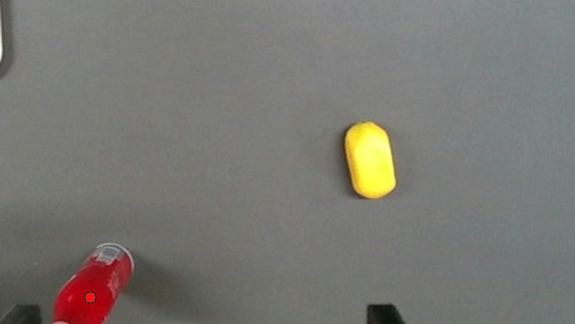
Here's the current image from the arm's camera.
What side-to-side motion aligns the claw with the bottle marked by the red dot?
Left by 4.9in.
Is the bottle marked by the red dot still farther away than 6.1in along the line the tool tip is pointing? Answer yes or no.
Yes.
